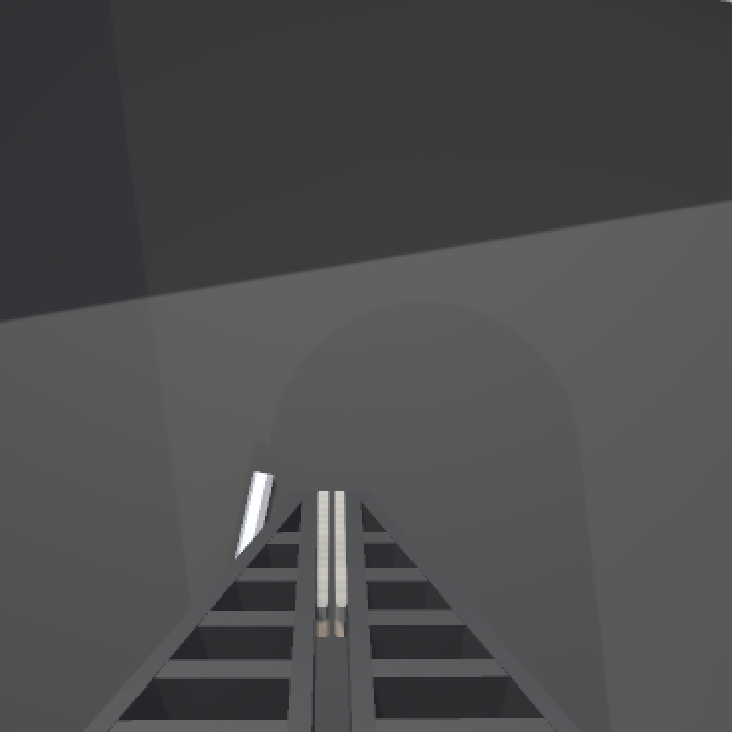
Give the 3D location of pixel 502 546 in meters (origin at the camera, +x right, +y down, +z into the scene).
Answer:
(0.044, 0.059, 0.221)

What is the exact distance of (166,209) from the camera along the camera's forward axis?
25.0 cm

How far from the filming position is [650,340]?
23.0 cm

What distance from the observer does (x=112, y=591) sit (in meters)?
0.228

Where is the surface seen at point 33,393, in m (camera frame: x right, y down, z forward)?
(-0.117, 0.010, 0.242)

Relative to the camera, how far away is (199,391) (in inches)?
9.36

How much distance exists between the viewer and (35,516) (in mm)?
234

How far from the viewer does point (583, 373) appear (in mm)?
230

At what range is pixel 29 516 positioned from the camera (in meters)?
0.234

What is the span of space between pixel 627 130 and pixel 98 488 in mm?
213

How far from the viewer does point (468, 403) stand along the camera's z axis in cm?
23.1

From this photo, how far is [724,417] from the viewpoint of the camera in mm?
224

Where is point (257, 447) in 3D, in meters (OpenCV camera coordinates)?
(-0.036, 0.028, 0.233)

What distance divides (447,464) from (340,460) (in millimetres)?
35
